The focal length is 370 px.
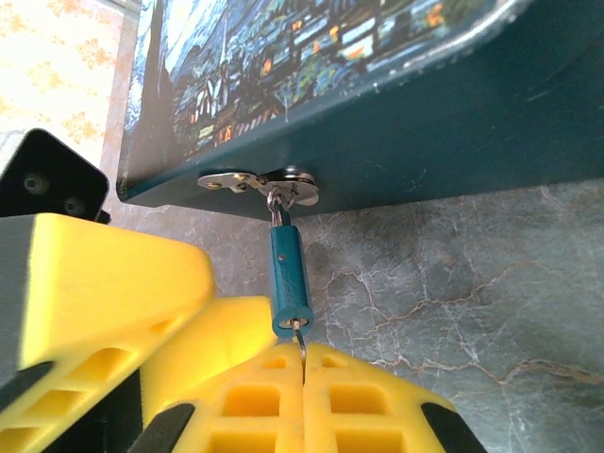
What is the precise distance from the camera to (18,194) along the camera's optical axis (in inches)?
5.25

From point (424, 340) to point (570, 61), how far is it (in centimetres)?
9.3

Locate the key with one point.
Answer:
[299,338]

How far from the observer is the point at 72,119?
640 mm

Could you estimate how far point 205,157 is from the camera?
0.09 meters

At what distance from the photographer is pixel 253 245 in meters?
0.21

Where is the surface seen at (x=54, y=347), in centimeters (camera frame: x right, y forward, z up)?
(-4.5, 6.6, -2.2)

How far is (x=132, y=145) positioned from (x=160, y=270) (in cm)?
7.6

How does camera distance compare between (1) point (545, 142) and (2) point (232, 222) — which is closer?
(1) point (545, 142)

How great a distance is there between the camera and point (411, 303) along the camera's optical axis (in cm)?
12.6

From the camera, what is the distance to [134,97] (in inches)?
5.92

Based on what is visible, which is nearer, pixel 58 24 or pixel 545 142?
pixel 545 142

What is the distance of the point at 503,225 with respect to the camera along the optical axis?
0.11 meters

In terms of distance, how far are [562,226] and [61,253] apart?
118 millimetres

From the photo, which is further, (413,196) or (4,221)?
(413,196)

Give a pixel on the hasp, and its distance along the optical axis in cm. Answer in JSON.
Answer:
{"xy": [260, 179], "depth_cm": 10.0}

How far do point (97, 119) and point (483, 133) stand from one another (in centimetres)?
74.7

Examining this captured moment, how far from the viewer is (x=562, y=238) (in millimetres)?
94

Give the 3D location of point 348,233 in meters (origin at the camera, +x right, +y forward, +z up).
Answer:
(0.018, 0.153, -0.004)
